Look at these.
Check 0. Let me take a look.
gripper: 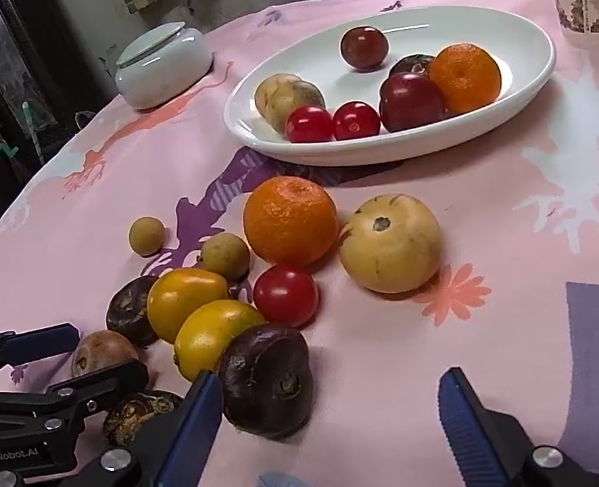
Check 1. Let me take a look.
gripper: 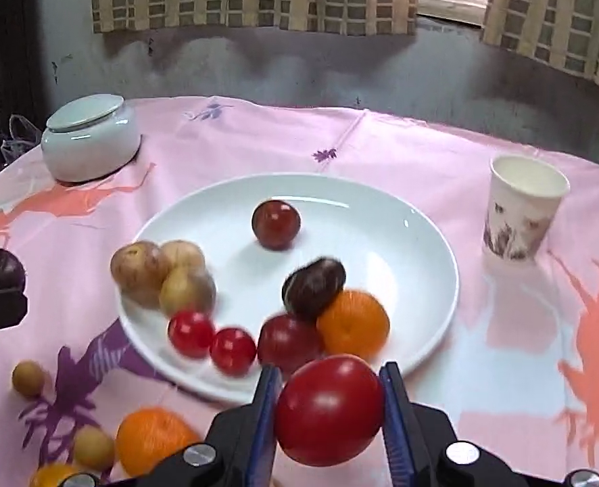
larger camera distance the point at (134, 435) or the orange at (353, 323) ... The orange at (353, 323).
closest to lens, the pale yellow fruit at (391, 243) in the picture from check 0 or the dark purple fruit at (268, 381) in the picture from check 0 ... The dark purple fruit.
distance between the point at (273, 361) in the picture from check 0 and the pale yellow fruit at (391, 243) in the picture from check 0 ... 66 millimeters.
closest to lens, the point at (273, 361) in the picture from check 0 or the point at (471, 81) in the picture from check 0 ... The point at (273, 361) in the picture from check 0.
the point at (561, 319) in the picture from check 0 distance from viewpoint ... 138 millimeters.
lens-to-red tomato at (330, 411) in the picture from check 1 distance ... 94 millimeters.
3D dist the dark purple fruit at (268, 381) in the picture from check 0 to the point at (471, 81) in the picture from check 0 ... 198 millimeters.
